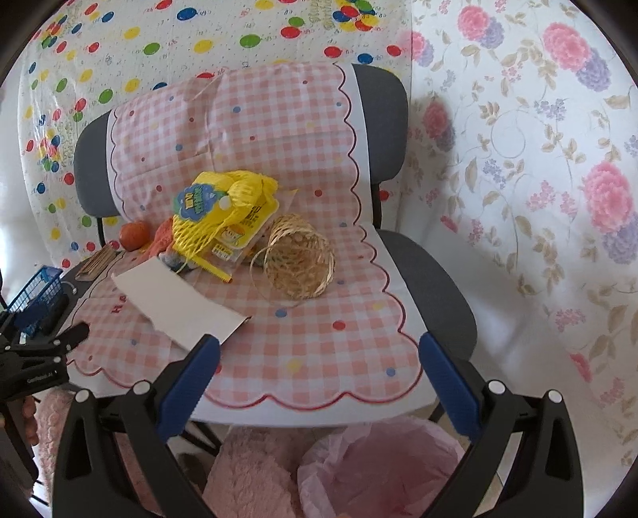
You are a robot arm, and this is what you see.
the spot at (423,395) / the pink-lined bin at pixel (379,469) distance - 271 mm.
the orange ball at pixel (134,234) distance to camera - 438 mm.
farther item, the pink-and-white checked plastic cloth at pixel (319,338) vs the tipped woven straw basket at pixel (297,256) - The tipped woven straw basket.
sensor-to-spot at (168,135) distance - 369 mm.
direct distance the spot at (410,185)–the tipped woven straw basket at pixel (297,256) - 549 mm.
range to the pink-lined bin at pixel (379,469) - 339 mm.
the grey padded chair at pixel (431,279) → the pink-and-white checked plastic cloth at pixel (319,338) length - 190 mm.
